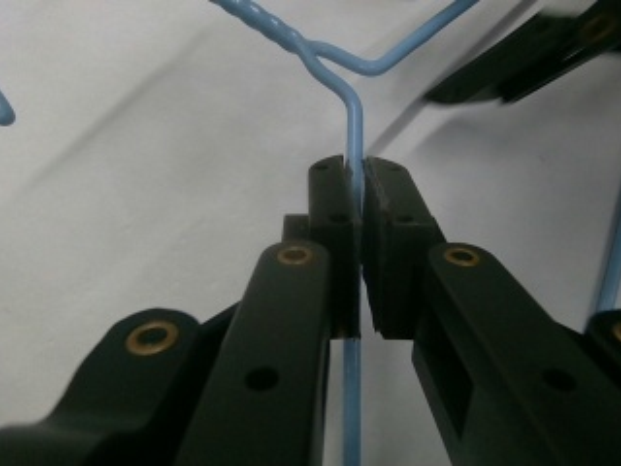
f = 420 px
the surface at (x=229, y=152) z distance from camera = 142mm
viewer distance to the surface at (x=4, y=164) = 142mm
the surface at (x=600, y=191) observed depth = 137mm
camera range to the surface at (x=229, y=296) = 128mm
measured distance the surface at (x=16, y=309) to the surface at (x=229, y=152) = 80mm
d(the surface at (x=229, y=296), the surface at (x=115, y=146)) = 65mm
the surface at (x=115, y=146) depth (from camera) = 144mm
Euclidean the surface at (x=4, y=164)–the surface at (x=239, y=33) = 92mm
